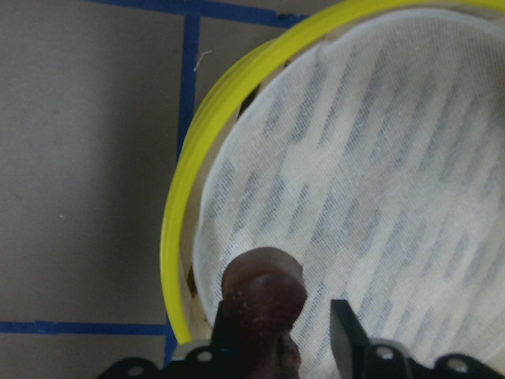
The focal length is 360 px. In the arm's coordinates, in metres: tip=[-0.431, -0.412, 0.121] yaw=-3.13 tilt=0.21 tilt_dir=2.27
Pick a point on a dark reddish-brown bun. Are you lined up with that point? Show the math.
Dark reddish-brown bun: at (264, 294)
Going straight down, the gripper lands at: (282, 321)
Offset right in the image ≈ -0.010 m
Offset up in the image ≈ 0.020 m
Image right, in the arm's axes = (cos(yaw), sin(yaw)) = (cos(-3.13), sin(-3.13)) = (-1.000, -0.012)
Image up, in the arm's axes = (-sin(yaw), cos(yaw)) = (0.012, -1.000)
Move = offset right × image right + offset up × image up = -0.010 × (-1.000, -0.012) + 0.020 × (0.012, -1.000) = (0.010, -0.020) m
Goal = tip + move = (-0.431, -0.412) + (0.010, -0.020) = (-0.421, -0.432) m
Distance to move = √(0.010² + (-0.020)²) = 0.022 m
Lined up (within 0.02 m)? 0.022 ≥ 0.02, so no
